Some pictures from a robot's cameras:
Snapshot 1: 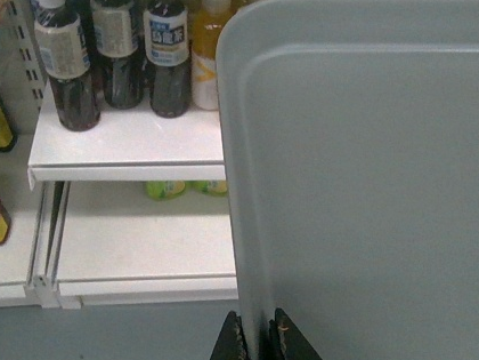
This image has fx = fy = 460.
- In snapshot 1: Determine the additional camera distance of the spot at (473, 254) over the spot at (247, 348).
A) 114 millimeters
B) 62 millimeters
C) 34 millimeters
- C
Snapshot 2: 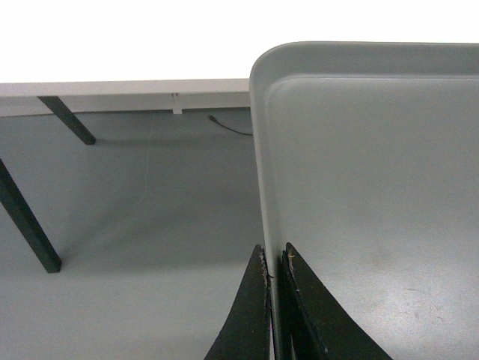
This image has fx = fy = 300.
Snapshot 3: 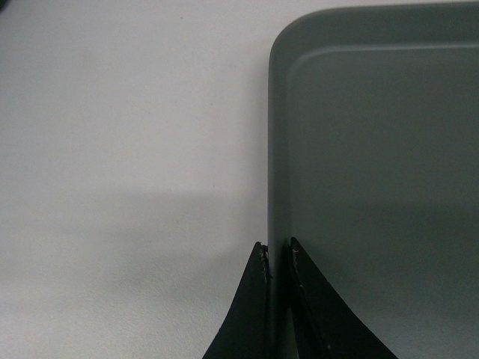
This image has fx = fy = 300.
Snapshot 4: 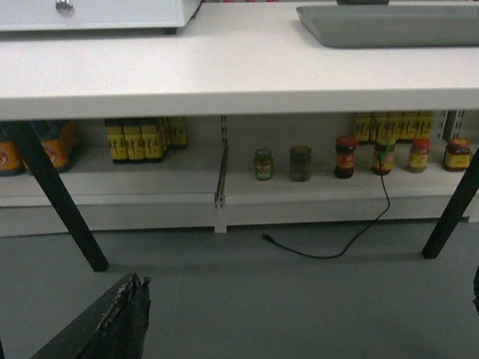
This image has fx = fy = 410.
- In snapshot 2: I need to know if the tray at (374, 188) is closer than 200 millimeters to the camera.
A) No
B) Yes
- B
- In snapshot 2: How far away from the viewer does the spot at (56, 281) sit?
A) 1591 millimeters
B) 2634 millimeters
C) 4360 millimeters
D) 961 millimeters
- D
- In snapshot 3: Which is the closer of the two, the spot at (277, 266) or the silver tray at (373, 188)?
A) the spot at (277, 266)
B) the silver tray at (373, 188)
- A
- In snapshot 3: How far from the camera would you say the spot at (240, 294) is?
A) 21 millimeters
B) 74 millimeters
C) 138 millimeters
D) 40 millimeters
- B
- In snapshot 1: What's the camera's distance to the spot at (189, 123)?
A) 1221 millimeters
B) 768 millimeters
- B
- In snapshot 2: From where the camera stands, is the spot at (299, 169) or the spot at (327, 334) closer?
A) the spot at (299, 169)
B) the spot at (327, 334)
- B
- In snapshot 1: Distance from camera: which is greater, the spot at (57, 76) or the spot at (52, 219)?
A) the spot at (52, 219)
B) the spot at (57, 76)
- A
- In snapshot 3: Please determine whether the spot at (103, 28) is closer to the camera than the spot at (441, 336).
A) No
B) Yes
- A
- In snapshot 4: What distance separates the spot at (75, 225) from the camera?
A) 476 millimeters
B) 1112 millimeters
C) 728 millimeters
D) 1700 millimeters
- B
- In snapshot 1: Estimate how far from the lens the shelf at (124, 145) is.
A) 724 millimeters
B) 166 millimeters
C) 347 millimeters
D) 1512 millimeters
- A
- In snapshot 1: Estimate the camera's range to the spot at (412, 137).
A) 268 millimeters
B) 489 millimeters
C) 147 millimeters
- C
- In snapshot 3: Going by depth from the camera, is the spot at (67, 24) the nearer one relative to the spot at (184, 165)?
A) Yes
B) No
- B
